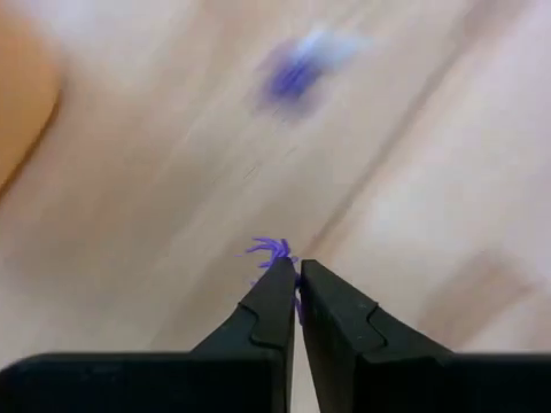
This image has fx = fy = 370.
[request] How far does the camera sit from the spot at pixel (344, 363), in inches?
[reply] 2.6 in
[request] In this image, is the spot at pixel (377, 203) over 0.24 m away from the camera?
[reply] No
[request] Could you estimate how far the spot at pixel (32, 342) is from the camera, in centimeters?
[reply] 17.2 cm
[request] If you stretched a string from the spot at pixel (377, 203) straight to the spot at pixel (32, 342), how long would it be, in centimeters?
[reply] 17.5 cm
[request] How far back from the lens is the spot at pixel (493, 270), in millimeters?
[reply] 169 mm
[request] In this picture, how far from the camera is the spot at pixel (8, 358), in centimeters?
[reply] 17.2 cm
